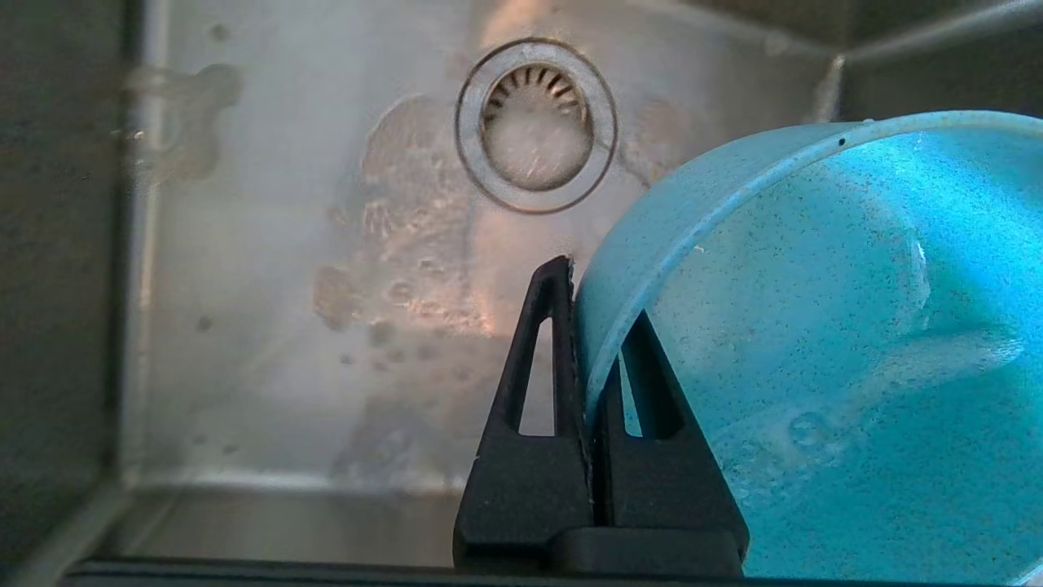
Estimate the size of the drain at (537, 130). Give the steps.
Real span: about 11.4 cm
Endpoints: (497, 50), (574, 203)
Apparent span = sqrt((574 - 497)^2 + (203 - 50)^2) = 171 px
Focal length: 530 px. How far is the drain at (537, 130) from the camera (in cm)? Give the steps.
Depth = focal length * real span / apparent span = 530 * 11.4 / 171 = 35.3 cm
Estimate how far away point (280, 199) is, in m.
0.322
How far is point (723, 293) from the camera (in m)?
0.147
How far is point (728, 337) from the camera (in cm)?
15.1
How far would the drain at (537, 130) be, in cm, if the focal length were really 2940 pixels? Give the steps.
Depth = focal length * real span / apparent span = 2940 * 11.4 / 171 = 196.0 cm
